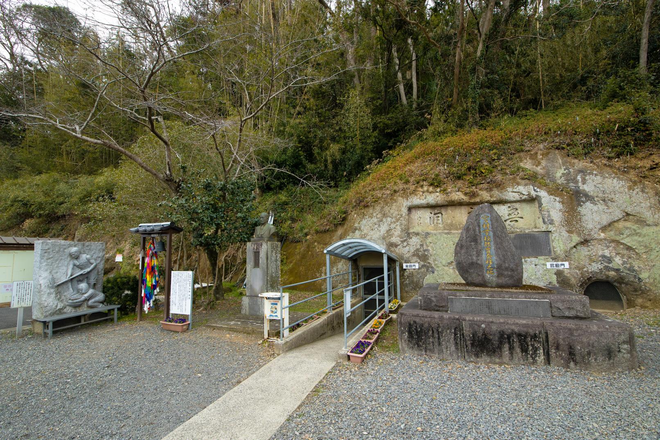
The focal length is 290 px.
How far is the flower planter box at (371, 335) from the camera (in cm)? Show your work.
Endpoints: (360, 339), (379, 331)
Physical size: about 39.1 cm
Size in pixels = sqrt((379 - 360)^2 + (339 - 331)^2) = 21 px
Depth = focal length * physical size / size in pixels = 290 * 39.1 / 21 = 540.0 cm
